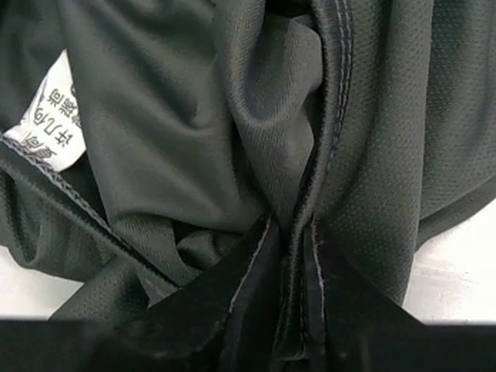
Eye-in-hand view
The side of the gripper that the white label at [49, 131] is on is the left.
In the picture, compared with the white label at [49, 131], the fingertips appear lower.
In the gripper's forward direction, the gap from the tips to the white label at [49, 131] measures 1 inch.
